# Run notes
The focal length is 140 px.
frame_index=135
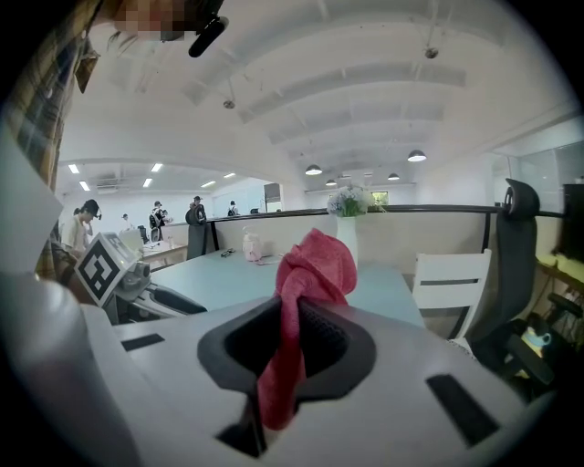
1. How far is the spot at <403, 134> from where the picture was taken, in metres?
2.89
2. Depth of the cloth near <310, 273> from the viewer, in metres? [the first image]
0.11
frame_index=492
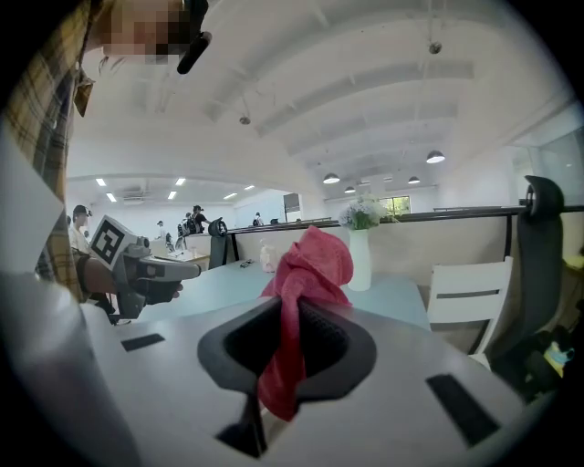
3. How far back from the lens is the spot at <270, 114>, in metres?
2.78
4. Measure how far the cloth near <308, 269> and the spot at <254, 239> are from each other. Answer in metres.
1.00
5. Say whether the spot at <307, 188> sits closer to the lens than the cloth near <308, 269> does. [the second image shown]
Nope.
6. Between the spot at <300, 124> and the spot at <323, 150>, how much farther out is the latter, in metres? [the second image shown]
1.02
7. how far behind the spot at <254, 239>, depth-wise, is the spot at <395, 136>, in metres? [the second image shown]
1.95
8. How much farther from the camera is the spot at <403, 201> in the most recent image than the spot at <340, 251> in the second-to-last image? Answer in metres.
4.20
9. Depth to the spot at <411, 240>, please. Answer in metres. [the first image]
0.50
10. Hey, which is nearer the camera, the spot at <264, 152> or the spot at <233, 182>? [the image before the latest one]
spot at <264, 152>
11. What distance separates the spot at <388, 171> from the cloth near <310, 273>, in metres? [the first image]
6.47
